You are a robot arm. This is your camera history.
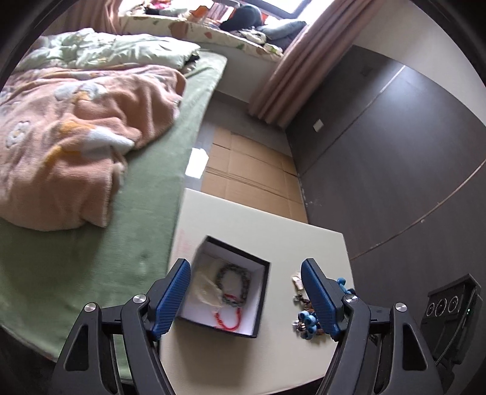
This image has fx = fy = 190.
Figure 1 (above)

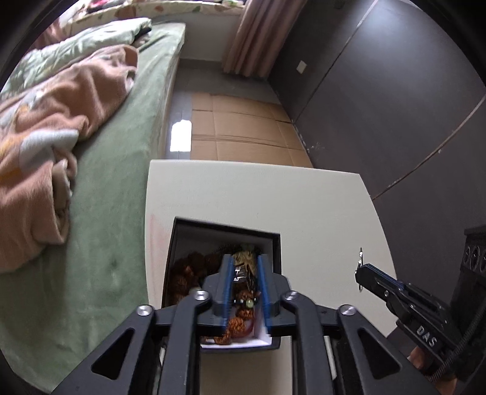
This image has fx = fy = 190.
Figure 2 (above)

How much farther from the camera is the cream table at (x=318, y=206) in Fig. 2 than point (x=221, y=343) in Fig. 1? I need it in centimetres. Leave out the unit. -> 7.6
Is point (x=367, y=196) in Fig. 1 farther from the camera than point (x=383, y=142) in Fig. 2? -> Yes.
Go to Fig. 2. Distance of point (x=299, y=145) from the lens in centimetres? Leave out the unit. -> 108.9
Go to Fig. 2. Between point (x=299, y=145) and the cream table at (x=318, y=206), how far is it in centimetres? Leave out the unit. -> 91.3
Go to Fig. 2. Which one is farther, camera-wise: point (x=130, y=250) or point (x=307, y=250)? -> point (x=307, y=250)
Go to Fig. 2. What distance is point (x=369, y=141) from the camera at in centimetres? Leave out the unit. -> 65.1
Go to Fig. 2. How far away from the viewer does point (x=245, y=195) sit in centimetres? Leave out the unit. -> 26.4
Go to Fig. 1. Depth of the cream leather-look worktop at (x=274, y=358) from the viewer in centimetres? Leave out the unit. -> 23.6
